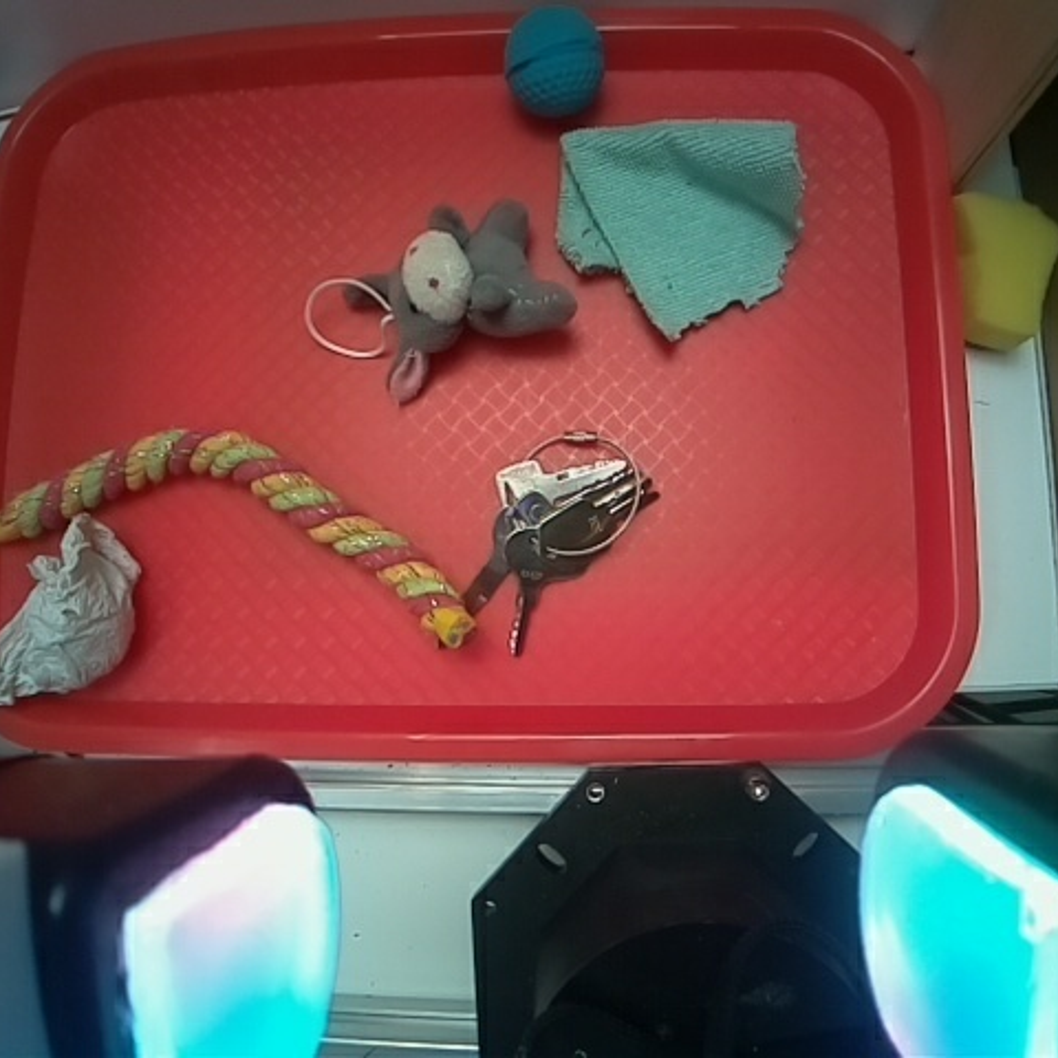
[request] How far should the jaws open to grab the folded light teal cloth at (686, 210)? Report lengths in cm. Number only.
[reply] 10.0
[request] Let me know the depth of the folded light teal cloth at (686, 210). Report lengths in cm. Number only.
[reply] 29.3
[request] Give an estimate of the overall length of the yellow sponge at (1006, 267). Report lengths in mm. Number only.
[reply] 60
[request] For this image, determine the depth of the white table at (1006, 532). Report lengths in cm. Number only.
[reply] 29.0
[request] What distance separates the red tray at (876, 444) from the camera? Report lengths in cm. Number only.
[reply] 29.2
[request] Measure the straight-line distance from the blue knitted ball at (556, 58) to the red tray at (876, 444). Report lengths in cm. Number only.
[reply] 20.1
